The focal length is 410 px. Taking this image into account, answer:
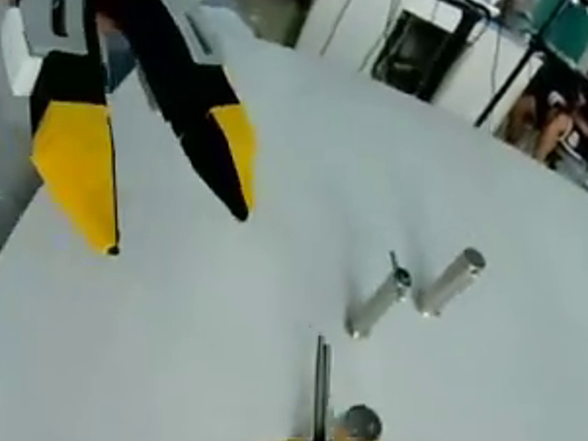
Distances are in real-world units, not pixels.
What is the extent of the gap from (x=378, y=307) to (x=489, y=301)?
161 millimetres

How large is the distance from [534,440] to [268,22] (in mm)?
2789

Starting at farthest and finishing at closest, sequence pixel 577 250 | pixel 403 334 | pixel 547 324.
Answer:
pixel 577 250 → pixel 547 324 → pixel 403 334

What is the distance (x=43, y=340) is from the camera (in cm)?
19.4

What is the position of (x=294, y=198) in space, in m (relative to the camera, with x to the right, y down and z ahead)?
(0.000, -0.019, 0.342)

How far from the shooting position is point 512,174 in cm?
55.0

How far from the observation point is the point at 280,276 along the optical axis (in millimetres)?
284

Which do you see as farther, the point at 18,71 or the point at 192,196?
the point at 192,196

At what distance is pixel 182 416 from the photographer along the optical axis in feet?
0.644

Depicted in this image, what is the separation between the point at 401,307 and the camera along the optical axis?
30.2cm

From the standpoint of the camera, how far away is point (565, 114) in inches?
70.07

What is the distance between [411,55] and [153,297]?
8.420 feet

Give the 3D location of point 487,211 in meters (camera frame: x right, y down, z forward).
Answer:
(0.226, -0.014, 0.448)

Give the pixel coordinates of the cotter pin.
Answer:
[321, 389]

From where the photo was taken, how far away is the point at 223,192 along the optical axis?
0.164 meters

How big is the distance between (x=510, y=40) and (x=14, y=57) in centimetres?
213.3

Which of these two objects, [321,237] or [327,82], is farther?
[327,82]

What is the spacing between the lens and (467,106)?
6.543ft
